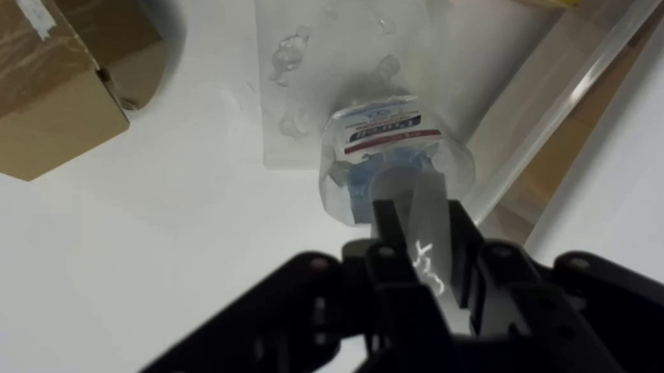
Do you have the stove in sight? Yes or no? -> No.
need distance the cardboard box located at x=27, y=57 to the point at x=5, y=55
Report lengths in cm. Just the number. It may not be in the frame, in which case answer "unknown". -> 1.2
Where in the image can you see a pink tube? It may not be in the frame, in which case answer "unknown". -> unknown
